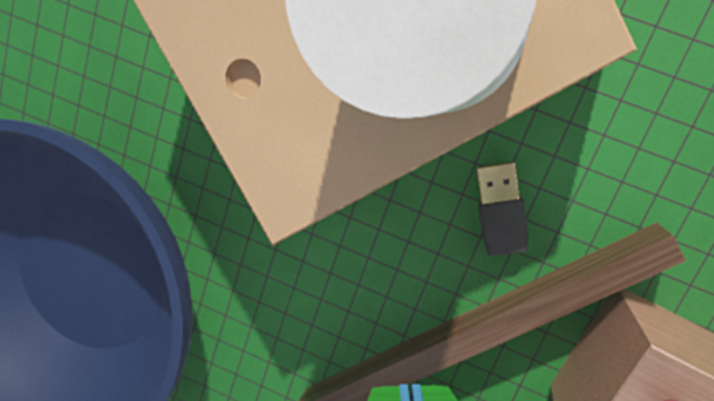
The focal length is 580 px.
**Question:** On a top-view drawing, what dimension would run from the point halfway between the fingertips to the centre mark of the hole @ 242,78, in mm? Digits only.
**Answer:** 90

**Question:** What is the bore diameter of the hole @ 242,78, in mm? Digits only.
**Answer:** 10

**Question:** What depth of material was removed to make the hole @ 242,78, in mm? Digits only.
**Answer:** 4

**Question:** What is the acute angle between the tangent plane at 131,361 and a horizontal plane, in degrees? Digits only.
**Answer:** 38

